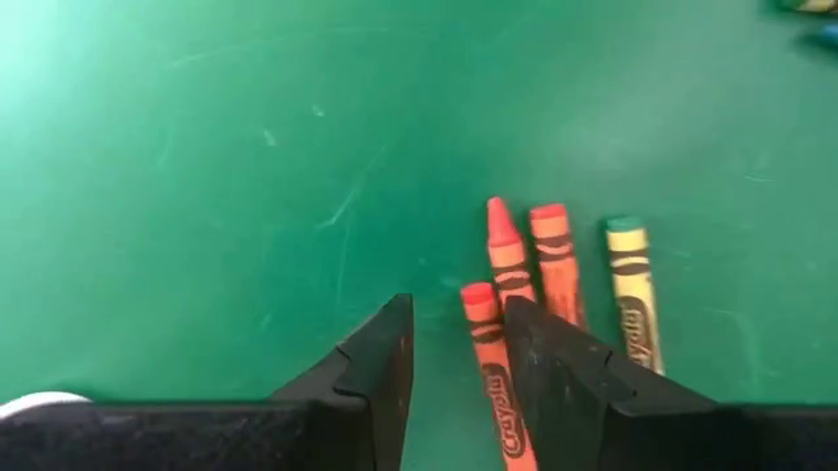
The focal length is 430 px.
Prompt: The red crayon at pixel (495,383): how far above or below the gripper axis, as the wrist camera sees it? Use cm. Tell me briefly.
Response: Roughly 2.0 cm down.

Prompt: Relative to the gripper, how far over to the left or right is the red crayon at pixel (495,383)? Use cm. Tell me briefly.
Response: 1.0 cm to the right, approximately.

